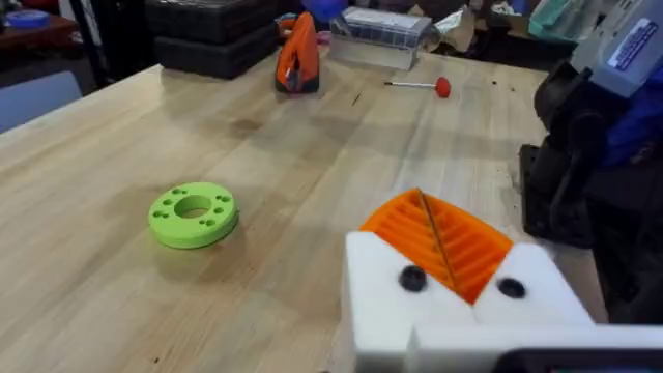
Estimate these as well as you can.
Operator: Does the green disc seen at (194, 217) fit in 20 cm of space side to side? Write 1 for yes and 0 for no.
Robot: 1
